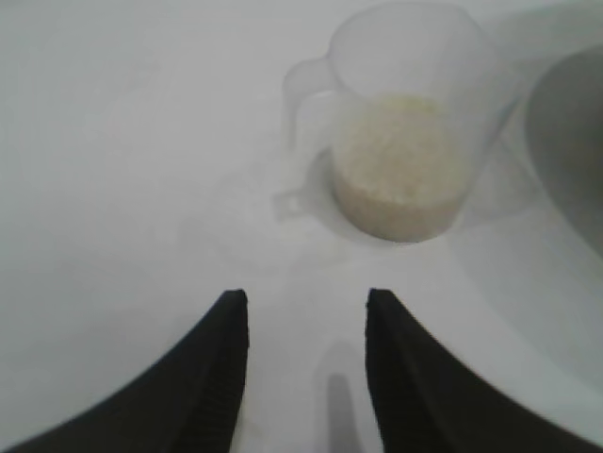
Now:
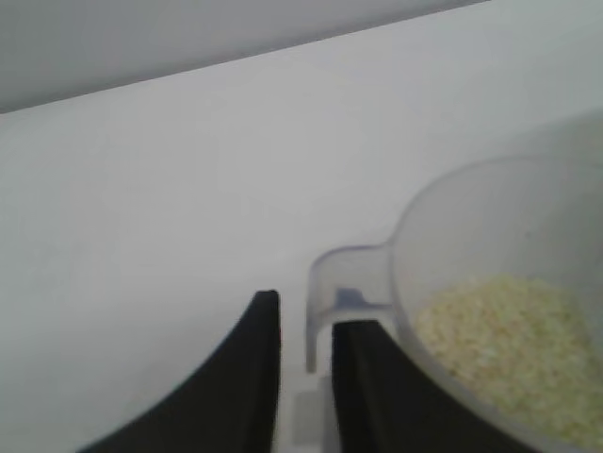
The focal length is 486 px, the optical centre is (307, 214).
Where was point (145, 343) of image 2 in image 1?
[209, 124]
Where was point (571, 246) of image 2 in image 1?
[502, 94]
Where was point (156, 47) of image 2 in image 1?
out of view
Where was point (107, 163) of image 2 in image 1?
[172, 16]
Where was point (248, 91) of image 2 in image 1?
out of view
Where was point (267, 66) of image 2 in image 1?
out of view
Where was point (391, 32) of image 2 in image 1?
out of view
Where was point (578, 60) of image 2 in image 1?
out of view
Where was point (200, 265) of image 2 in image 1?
[244, 85]
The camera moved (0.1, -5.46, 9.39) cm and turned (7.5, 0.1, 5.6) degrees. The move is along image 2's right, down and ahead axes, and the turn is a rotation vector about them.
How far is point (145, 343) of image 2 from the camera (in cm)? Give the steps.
Match in image 1: (209, 124)
Lens distortion: small
With the camera's turn undone = (209, 124) rotated by (-7.5, -0.1, -5.6) degrees = (204, 198)
Shift in y = 198 - 343 = -145 px
Pixels from centre = 198 - 214 = -16 px
Depth = (focal length * move down - pixels from centre * move ahead) / shift = (486 * (-5.46) - (-16) * 9.39) / (-145) = (-2653.56 - (-150.24)) / (-145) = -2503.32 / (-145) = 17.3 cm
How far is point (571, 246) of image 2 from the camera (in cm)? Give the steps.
Match in image 1: (502, 94)
Lens distortion: small
With the camera's turn undone = (502, 94) rotated by (-7.5, -0.1, -5.6) degrees = (487, 142)
Shift in y = 142 - 246 = -104 px
Pixels from centre = 142 - 214 = -72 px
Depth = (focal length * move down - pixels from centre * move ahead) / shift = (486 * (-5.46) - (-72) * 9.39) / (-104) = (-2653.56 - (-676.08)) / (-104) = -1977.48 / (-104) = 19.0 cm
